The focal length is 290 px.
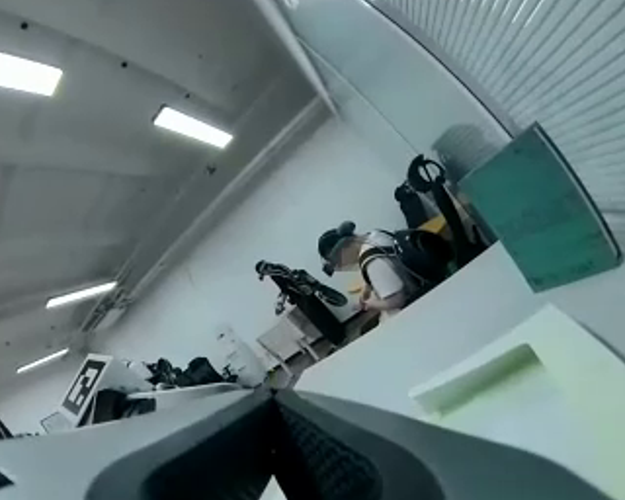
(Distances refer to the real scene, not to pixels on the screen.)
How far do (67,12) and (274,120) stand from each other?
10.062 feet

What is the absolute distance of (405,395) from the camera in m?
0.537

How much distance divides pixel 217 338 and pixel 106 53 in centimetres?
464.3

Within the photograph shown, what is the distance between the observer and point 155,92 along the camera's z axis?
299.5 cm

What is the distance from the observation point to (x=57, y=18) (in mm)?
1522

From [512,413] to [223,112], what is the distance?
15.326ft

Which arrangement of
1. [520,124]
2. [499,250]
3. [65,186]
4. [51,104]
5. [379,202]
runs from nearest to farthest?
1. [520,124]
2. [499,250]
3. [51,104]
4. [65,186]
5. [379,202]

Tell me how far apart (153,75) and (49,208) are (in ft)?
7.392

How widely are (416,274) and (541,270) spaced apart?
3.183ft

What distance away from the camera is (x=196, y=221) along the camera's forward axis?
4695 millimetres

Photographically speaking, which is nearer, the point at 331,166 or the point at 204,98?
the point at 204,98

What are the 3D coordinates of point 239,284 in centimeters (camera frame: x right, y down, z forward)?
(-125.9, 59.4, 497.9)

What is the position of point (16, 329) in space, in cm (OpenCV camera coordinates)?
(-550.9, 152.1, 390.3)

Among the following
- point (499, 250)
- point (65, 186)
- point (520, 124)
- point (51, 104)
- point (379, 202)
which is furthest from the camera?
point (379, 202)

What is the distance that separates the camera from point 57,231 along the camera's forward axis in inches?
135.88

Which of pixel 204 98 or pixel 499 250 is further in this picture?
pixel 204 98

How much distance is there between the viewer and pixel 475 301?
2.219 feet

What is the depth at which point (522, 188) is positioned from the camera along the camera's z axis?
427 millimetres

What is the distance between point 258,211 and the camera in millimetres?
4853

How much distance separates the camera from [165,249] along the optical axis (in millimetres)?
4885

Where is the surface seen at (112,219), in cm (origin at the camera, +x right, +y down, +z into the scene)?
(-326.3, -50.2, 420.3)

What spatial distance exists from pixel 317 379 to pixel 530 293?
0.711 m

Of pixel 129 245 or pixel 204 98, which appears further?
pixel 129 245
